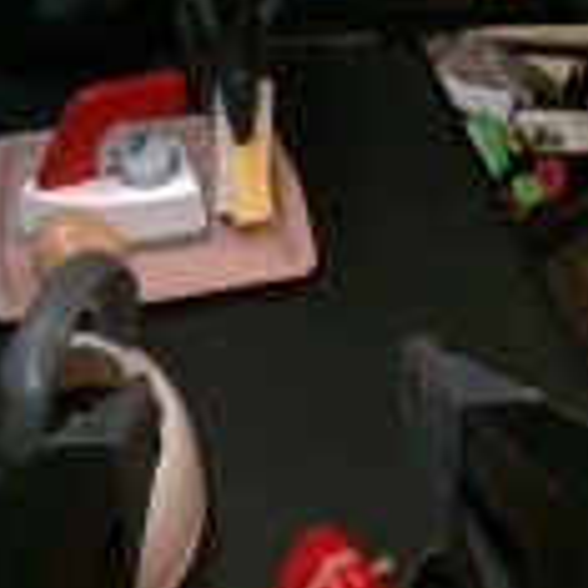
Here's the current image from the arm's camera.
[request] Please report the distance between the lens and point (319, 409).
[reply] 18.4 in
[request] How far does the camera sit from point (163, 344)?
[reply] 19.0 in
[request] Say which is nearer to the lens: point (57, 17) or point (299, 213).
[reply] Point (299, 213)
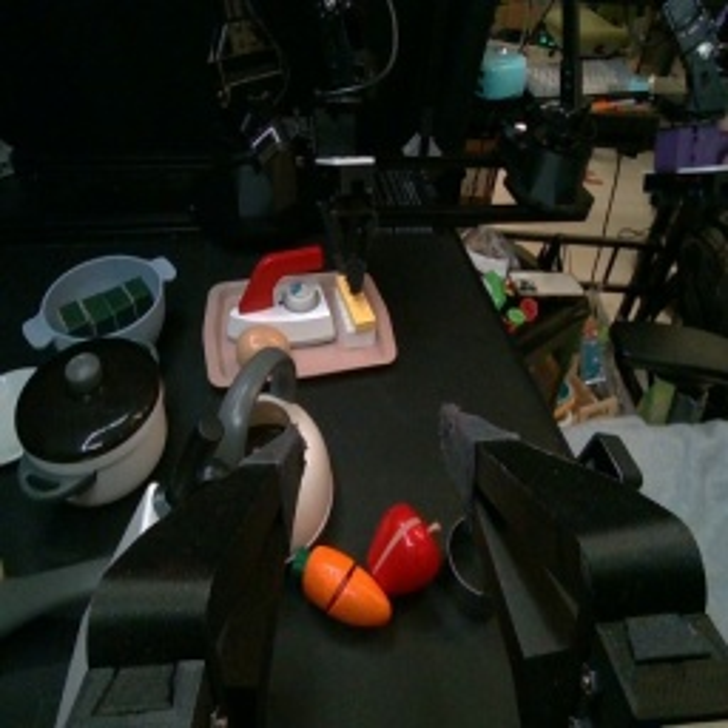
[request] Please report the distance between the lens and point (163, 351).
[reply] 20.3 in
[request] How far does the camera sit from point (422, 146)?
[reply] 33.9 in
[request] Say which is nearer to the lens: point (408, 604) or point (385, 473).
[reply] Point (408, 604)
